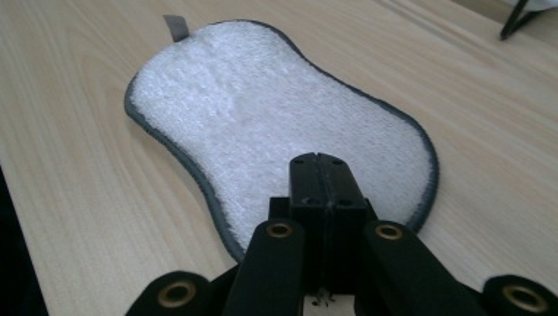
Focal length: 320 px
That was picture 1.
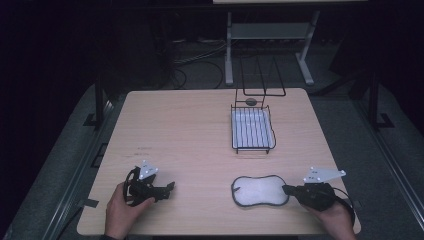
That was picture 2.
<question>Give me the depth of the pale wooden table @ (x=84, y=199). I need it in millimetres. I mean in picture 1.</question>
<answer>157</answer>
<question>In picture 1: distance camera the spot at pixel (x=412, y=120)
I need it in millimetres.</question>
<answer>150</answer>
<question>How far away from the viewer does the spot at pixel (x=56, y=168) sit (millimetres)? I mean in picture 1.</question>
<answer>169</answer>
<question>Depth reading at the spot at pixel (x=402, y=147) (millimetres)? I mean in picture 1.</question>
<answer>142</answer>
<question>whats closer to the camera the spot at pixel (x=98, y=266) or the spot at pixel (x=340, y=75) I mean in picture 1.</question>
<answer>spot at pixel (x=98, y=266)</answer>
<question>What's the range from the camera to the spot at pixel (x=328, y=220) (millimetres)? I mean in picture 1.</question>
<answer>75</answer>
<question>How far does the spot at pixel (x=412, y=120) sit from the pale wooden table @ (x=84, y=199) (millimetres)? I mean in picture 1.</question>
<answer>164</answer>
